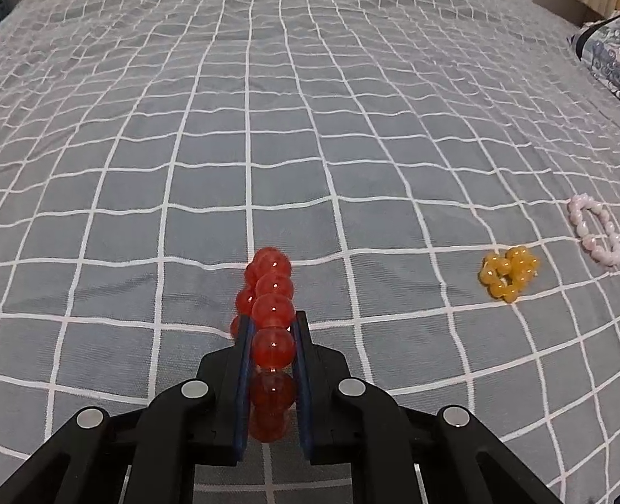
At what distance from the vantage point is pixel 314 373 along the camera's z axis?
87 mm

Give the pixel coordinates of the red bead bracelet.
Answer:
[267, 307]

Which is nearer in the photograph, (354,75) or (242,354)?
(242,354)

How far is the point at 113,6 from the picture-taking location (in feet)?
1.56

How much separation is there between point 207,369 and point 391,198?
153mm

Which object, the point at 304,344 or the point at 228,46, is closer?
the point at 304,344

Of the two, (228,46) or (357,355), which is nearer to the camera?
(357,355)

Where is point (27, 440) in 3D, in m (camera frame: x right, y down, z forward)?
(-0.123, 0.087, 0.095)

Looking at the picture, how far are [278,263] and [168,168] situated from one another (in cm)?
11.7

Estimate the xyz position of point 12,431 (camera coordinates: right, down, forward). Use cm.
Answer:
(-13.4, 8.6, 9.4)

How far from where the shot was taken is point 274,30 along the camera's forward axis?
0.40 meters

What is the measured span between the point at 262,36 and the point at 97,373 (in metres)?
0.43

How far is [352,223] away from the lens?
18.7cm

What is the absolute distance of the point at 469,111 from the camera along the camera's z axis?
0.978 feet

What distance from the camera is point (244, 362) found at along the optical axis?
0.301ft

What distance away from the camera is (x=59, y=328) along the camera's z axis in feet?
0.42

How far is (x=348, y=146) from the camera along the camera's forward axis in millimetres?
231

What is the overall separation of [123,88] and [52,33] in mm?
444
